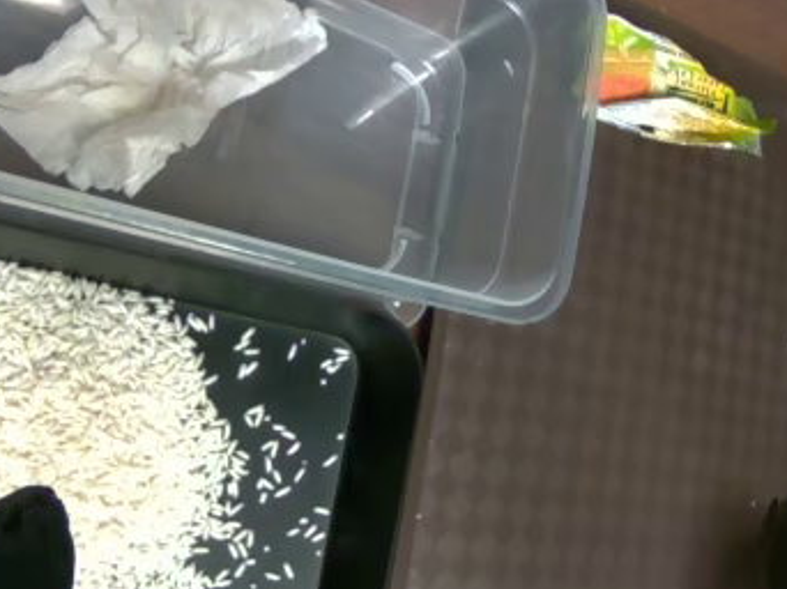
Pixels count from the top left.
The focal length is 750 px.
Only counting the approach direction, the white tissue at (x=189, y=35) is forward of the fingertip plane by 0.210m.
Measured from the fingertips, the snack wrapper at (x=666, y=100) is 0.354m away.
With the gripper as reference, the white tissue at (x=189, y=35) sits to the left.
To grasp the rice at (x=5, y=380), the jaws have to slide left.
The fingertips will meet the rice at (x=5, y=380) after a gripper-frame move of 0.143m to the left, 0.078m down and 0.144m forward.
